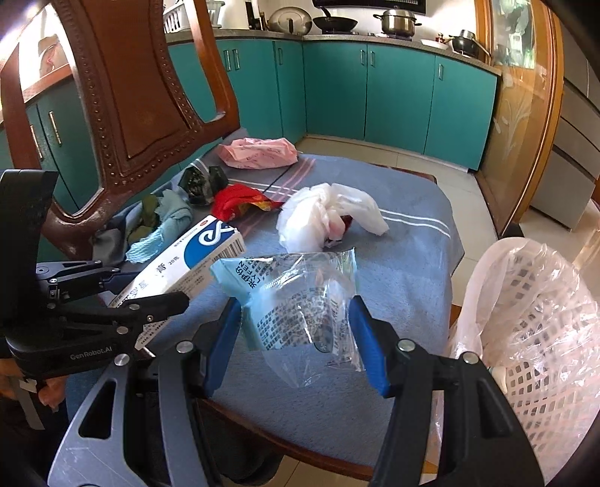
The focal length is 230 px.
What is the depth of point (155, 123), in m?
0.267
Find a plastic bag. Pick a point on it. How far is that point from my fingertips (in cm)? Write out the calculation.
Where the fingertips would meet: pixel (298, 306), depth ≈ 12.9 cm
Plastic bag: pixel (309, 220), depth ≈ 20.1 cm
Ahead = object depth − fingertip depth = 20.1 − 12.9 = 7.2 cm
Right of the fingertips ≈ 1.0 cm
Down from the fingertips ≈ -5.6 cm
Distance = √(ahead² + right² + down²) = √(7.2² + 1.0² + (-5.6)²) = 9.2 cm
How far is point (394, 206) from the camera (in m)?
0.279
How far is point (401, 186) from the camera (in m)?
0.306
